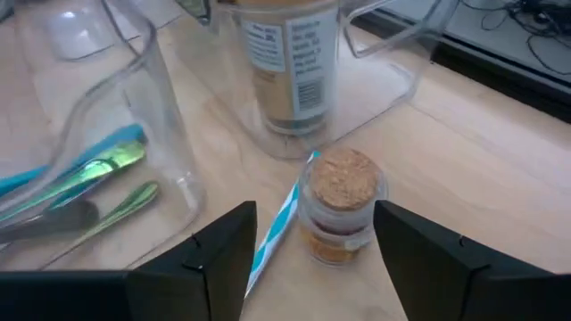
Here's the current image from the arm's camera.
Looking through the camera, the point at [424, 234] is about 2.9 inches away.
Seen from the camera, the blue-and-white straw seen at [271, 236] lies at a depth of 6.4 inches.
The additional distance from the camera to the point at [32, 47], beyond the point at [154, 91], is 2.8 inches.
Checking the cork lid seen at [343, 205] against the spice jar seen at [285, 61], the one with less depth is the cork lid.
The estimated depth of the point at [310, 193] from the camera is 5.0 inches.
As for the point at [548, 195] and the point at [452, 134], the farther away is the point at [452, 134].
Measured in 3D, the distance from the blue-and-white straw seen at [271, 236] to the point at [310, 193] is 1.9 inches.
